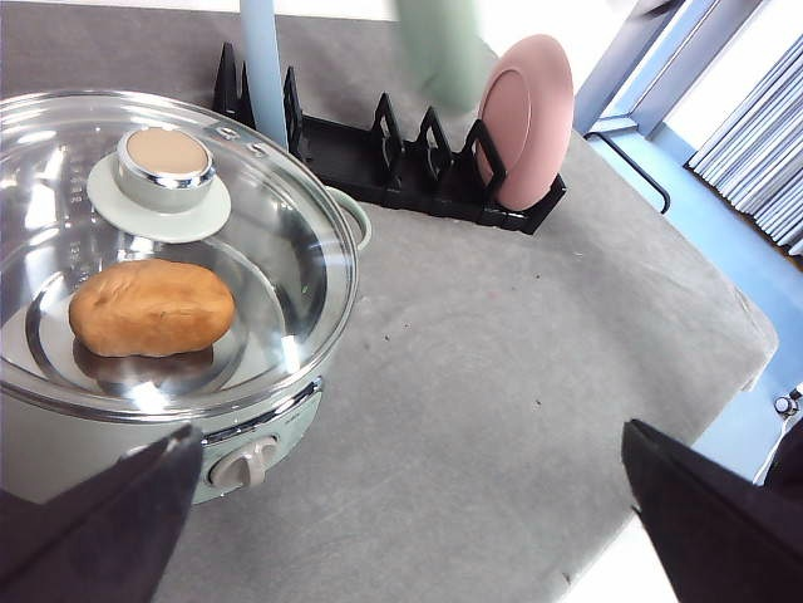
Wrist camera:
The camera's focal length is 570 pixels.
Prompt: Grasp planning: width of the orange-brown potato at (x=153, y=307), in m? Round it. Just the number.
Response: 0.06

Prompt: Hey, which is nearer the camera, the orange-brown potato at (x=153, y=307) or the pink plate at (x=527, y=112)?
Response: orange-brown potato

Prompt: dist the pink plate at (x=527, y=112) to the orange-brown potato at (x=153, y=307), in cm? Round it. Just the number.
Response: 46

